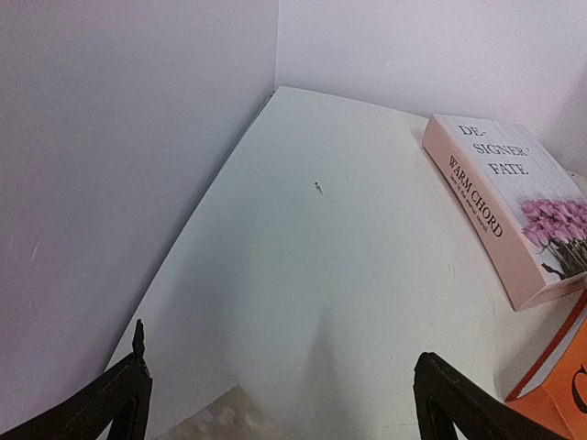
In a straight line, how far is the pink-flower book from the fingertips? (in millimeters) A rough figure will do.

229 mm

